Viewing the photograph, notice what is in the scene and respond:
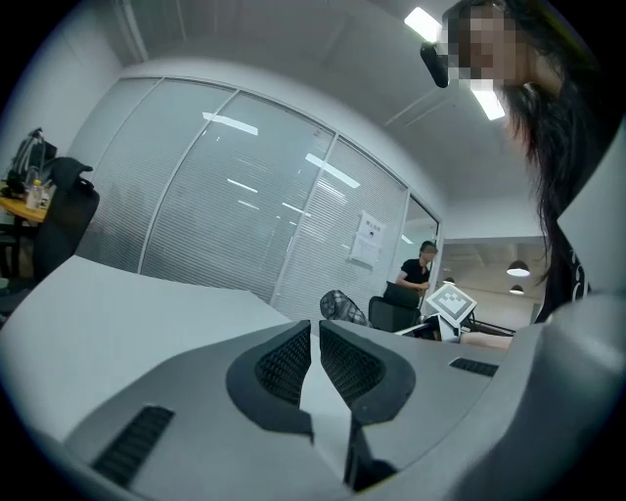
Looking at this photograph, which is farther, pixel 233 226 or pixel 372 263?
pixel 372 263

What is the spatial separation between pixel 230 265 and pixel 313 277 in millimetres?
646

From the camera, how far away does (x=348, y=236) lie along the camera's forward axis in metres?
1.307

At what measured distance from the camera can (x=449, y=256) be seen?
2539 millimetres

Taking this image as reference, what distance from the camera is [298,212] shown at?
1147 millimetres

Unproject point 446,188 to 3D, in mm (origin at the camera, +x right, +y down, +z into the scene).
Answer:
(2380, -1095, 2015)

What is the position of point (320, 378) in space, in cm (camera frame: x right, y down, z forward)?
(1.9, 39.9, 37.1)

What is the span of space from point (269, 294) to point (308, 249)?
1.527 ft

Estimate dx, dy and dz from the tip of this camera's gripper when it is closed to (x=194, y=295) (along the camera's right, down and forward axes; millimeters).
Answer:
(-546, 153, 432)

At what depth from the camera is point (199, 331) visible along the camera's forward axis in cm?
35.7

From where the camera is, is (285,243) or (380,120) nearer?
(285,243)

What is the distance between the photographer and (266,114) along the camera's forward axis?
1.012 meters

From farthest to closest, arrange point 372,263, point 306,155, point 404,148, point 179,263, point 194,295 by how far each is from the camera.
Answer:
1. point 404,148
2. point 372,263
3. point 306,155
4. point 179,263
5. point 194,295

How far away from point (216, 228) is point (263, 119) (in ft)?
3.338

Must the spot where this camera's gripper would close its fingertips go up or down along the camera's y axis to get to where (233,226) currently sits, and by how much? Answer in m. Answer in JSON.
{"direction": "up", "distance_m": 0.216}

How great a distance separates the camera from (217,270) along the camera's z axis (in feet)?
3.099

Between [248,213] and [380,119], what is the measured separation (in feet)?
6.665

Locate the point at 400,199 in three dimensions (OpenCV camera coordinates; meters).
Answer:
(1.028, -0.597, 1.563)

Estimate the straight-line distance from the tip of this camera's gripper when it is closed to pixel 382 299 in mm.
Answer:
1130

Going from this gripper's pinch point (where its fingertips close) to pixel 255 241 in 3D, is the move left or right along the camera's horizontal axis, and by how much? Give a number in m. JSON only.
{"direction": "left", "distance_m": 0.434}

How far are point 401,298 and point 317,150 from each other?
146.7 cm

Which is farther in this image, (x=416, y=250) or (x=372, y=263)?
(x=416, y=250)

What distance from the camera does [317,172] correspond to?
119.4cm

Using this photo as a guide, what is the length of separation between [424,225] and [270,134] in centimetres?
216.9

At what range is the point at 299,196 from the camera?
114.6 cm

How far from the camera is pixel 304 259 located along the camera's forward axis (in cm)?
116.9

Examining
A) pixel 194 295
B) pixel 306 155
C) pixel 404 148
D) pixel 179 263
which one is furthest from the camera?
pixel 404 148
